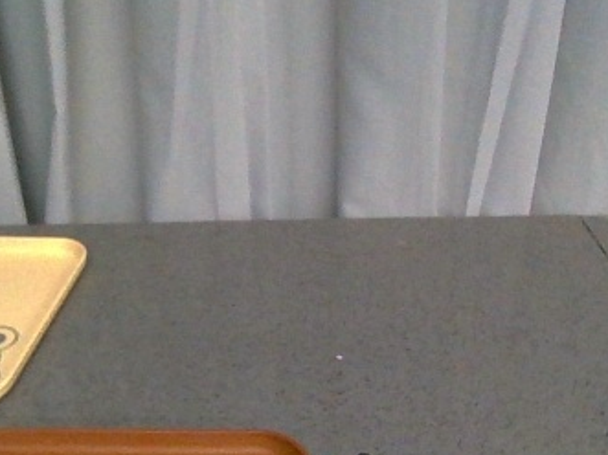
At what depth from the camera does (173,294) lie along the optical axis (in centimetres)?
59.3

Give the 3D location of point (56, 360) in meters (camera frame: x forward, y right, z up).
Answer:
(0.512, -0.178, -0.095)

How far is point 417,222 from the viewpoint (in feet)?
2.320

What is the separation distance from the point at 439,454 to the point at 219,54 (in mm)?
371

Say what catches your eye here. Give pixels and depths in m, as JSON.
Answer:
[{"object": "pale curtain", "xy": [287, 30], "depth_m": 0.640}]

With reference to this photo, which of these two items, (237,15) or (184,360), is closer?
(184,360)

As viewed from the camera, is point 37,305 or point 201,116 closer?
point 37,305

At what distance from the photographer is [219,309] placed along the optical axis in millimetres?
573

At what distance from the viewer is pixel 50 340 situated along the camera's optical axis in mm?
535

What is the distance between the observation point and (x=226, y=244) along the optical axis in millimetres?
674

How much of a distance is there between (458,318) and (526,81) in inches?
8.37

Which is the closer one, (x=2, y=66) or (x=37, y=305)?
(x=37, y=305)

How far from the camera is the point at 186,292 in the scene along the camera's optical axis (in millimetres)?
596

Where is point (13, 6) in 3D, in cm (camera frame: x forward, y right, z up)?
(62.1, -24.0, 18.2)

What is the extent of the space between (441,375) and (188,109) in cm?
31.8

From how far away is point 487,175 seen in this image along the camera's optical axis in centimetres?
67.7

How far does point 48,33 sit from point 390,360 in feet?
1.261

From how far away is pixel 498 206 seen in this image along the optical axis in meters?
0.697
